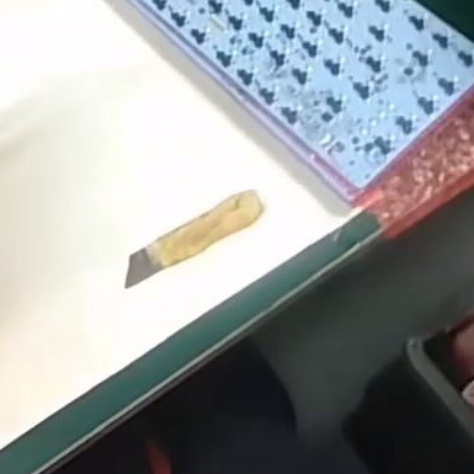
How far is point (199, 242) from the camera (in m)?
0.431
